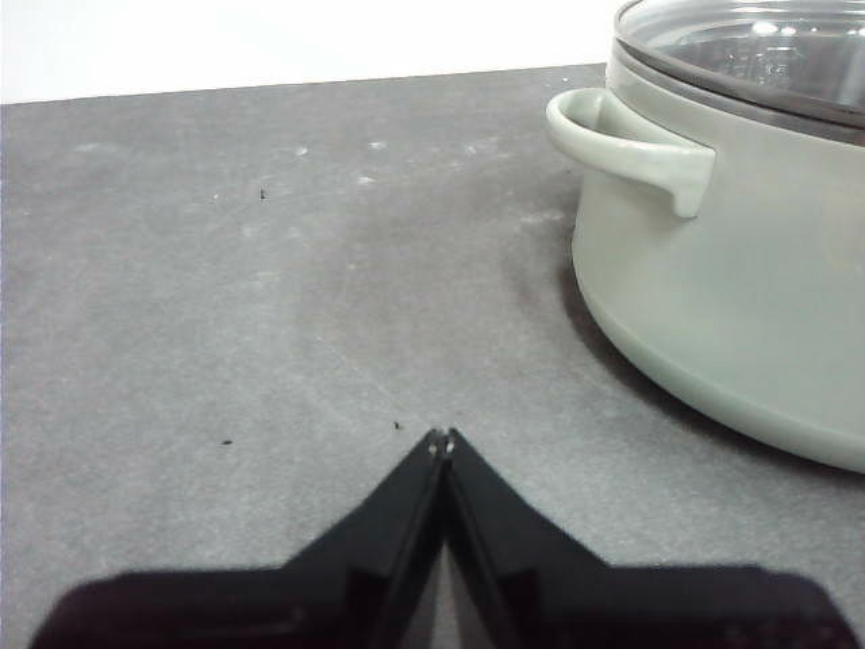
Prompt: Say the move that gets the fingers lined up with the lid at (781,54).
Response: right: 18.1 cm, then up: 9.2 cm

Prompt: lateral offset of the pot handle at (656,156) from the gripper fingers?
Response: right: 6.9 cm

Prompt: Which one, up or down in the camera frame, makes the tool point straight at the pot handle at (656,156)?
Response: up

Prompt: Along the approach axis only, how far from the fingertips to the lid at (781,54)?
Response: 24.4 cm

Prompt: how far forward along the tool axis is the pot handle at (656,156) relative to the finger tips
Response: 9.0 cm

